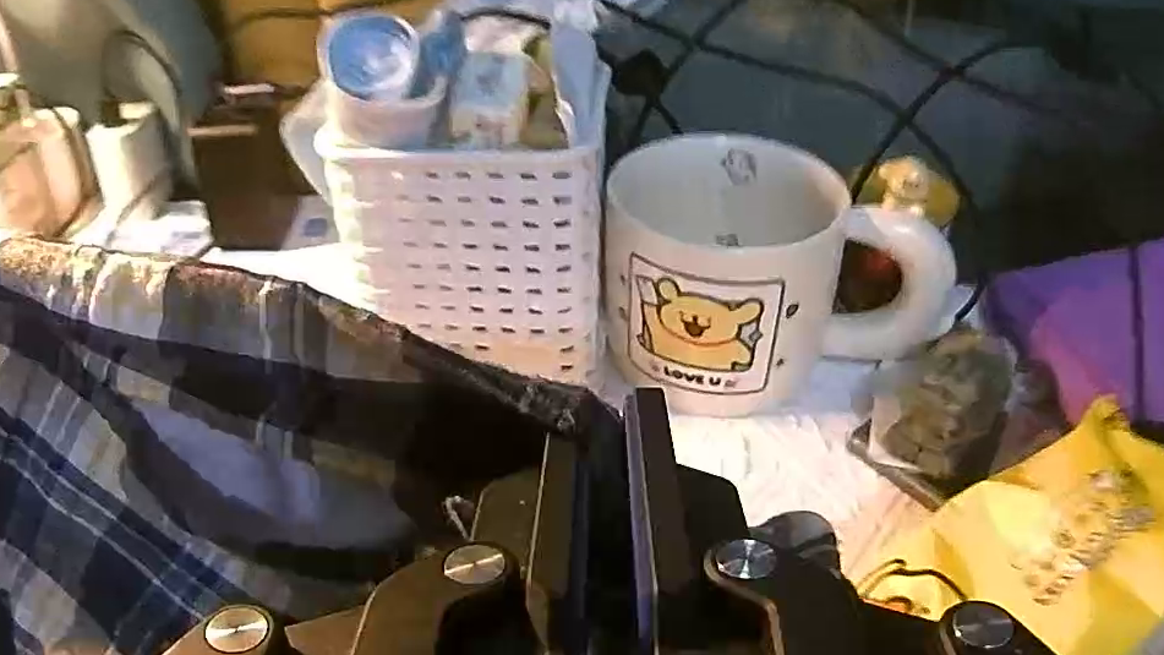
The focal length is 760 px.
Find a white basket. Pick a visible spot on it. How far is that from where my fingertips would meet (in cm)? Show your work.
Where the fingertips would meet: pixel (613, 432), depth ≈ 12.9 cm
White basket: pixel (477, 249), depth ≈ 25.8 cm
Forward = object depth - fingertip depth = 25.8 - 12.9 = 12.9 cm
Right of the fingertips ≈ -4.5 cm
Down from the fingertips ≈ -2.8 cm
Total distance = √(forward² + right² + down²) = √(12.9² + (-4.5)² + (-2.8)²) = 13.9 cm
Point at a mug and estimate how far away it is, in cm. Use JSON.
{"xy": [716, 337], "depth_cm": 27.4}
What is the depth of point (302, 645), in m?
0.065
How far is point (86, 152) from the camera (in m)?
0.371
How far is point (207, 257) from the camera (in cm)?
33.5
